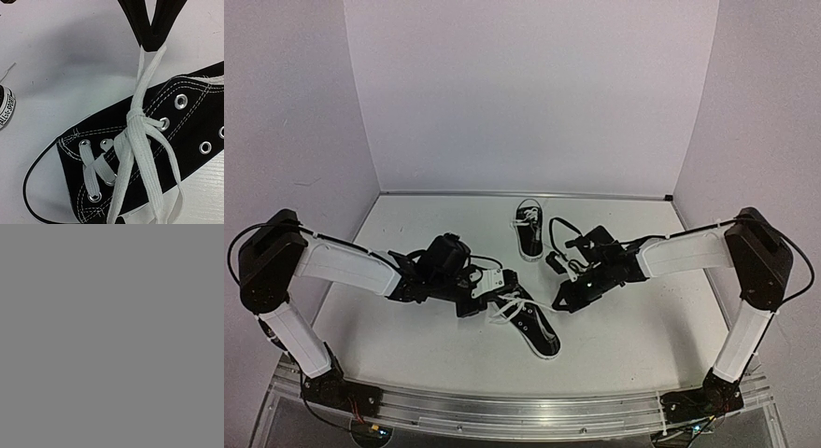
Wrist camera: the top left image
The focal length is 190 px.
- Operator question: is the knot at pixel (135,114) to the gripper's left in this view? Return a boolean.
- False
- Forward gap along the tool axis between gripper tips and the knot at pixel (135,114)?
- 3.6 cm
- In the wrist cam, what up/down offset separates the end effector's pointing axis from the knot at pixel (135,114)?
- Up 4.8 cm
